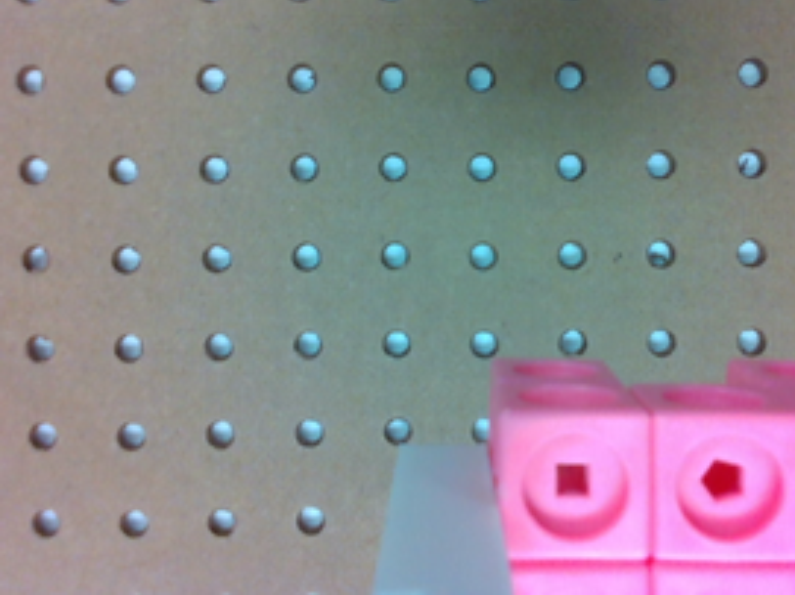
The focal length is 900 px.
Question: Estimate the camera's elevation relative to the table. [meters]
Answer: 0.256

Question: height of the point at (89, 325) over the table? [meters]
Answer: 0.000

